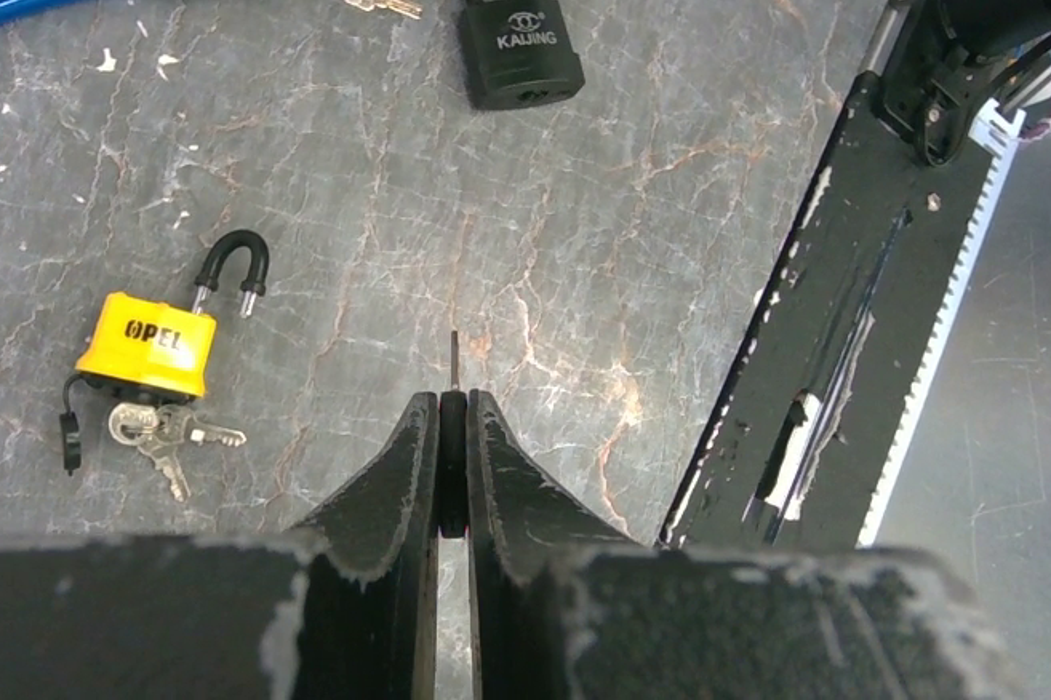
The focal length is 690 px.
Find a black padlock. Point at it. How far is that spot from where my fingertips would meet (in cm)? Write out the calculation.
Where the fingertips would meet: pixel (453, 405), depth ≈ 14.9 cm
Black padlock: pixel (523, 67), depth ≈ 34.0 cm
Forward = object depth - fingertip depth = 34.0 - 14.9 = 19.1 cm
Right of the fingertips ≈ 3.2 cm
Down from the fingertips ≈ -14.2 cm
Straight-line distance = √(forward² + right² + down²) = √(19.1² + 3.2² + (-14.2)²) = 24.0 cm
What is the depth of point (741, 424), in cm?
38.9
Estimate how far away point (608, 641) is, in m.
0.03
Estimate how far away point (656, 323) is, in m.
0.38
